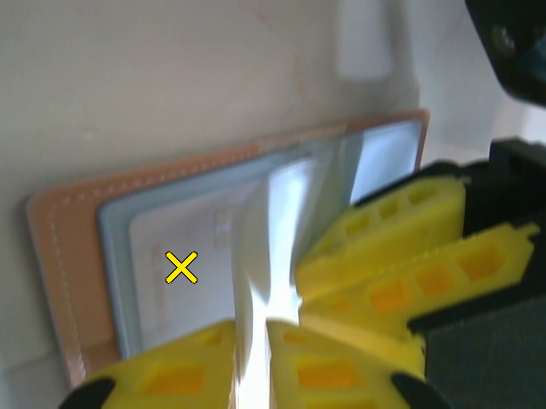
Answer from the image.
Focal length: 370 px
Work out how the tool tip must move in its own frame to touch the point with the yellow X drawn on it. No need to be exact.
Left by 2cm, up by 1cm, forward by 1cm.
